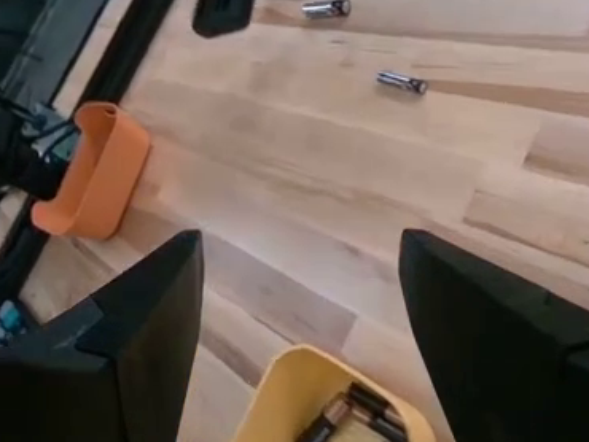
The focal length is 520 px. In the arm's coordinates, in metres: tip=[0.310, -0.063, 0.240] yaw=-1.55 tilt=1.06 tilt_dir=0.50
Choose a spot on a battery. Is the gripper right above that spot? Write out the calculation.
Battery: at (333, 8)
Spot straight below the gripper: (574, 382)
Error right in the picture ≈ -0.111 m
Error up in the picture ≈ 0.338 m
Picture right, in the arm's axes = (cos(yaw), sin(yaw)) = (cos(-1.55), sin(-1.55)) = (0.021, -1.000)
Picture up, in the arm's axes = (-sin(yaw), cos(yaw)) = (1.000, 0.021)
Move = error right × picture right + error up × picture up = -0.111 × (0.021, -1.000) + 0.338 × (1.000, 0.021) = (0.336, 0.118) m
Target = tip + move = (0.310, -0.063) + (0.336, 0.118) = (0.646, 0.055) m
Length of the move = √(0.336² + 0.118²) = 0.356 m
Lined up (within 0.02 m)? 0.356 ≥ 0.02, so no
